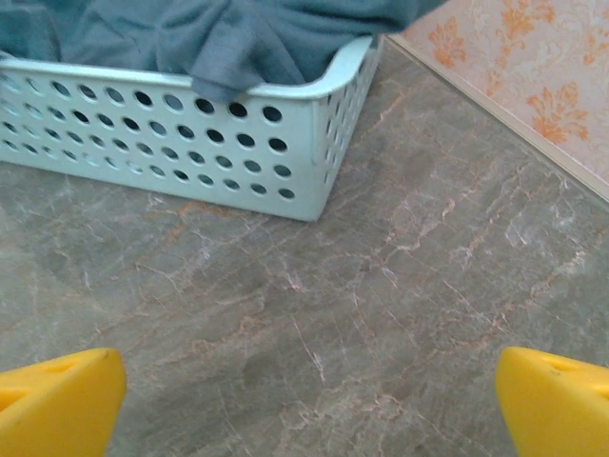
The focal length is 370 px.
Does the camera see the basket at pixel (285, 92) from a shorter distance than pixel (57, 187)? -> yes
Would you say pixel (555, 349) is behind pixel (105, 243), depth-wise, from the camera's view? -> no
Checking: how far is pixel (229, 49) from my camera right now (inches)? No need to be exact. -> 5 inches
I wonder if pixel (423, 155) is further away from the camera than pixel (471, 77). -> no
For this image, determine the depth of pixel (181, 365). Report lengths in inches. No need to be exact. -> 6 inches
